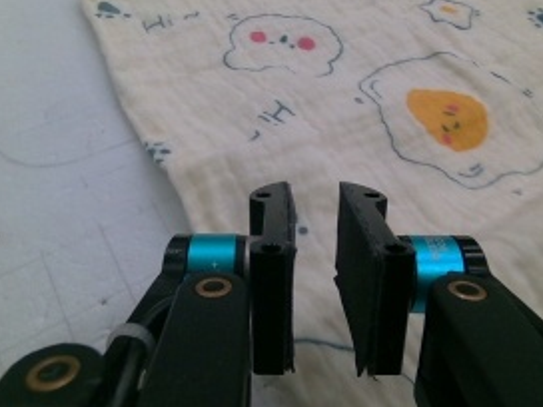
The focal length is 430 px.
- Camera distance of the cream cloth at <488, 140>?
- Approximately 18.6 centimetres
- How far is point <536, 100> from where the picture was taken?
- Approximately 20.3 centimetres
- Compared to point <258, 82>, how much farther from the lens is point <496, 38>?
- Approximately 3.3 centimetres
